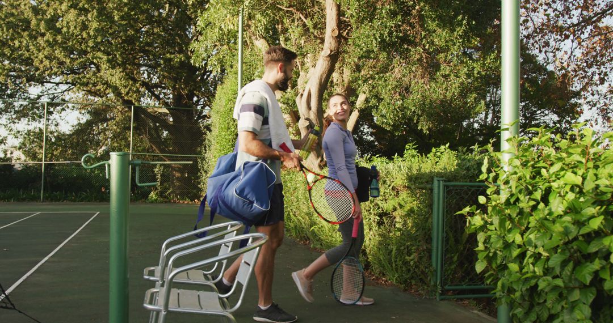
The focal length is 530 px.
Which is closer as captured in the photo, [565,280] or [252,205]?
[565,280]

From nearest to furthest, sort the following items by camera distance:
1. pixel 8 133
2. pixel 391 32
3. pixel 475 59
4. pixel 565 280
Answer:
pixel 565 280 → pixel 391 32 → pixel 475 59 → pixel 8 133

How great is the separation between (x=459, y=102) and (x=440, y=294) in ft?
32.8

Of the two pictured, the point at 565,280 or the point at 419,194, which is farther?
the point at 419,194

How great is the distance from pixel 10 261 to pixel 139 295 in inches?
108

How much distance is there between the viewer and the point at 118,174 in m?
2.78

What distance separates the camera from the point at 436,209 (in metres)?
5.17

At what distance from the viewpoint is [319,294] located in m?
5.37

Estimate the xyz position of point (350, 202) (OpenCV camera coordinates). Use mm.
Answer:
(369, 341, 4477)

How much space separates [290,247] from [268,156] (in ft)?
16.1

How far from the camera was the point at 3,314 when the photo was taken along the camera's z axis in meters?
4.45

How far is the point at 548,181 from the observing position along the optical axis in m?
2.95

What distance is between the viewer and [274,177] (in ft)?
12.9

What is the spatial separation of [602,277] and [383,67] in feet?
39.0

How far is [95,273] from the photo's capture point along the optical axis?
247 inches

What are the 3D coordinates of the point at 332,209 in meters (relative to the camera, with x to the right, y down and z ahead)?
(0.22, 0.41, 4.61)

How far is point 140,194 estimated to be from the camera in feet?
68.2

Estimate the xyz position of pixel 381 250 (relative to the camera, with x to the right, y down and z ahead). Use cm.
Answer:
(84, 100, 598)

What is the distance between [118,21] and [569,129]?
1877 centimetres

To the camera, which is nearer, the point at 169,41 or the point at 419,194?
the point at 419,194

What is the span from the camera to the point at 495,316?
5566mm

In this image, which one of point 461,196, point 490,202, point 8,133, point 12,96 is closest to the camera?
point 490,202

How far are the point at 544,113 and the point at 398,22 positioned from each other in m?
13.6
